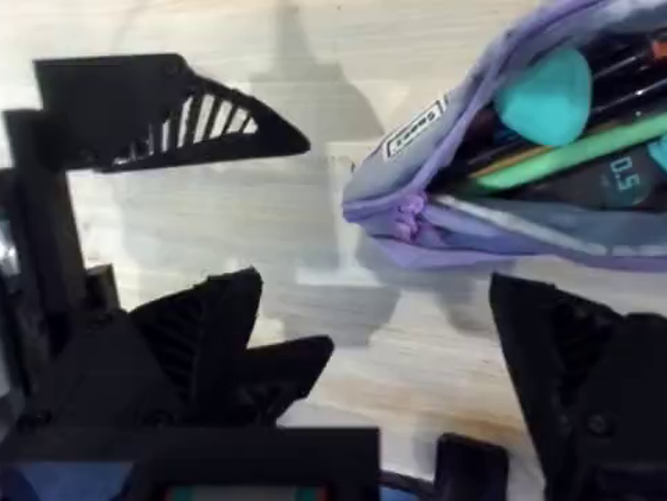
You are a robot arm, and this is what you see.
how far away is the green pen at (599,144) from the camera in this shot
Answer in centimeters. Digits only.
21.1
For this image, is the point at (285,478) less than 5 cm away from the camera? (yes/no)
No
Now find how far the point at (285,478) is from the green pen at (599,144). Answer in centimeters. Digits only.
19.2
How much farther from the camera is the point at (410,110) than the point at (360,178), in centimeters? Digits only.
4.3
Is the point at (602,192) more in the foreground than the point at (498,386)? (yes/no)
Yes
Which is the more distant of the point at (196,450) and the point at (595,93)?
point at (595,93)
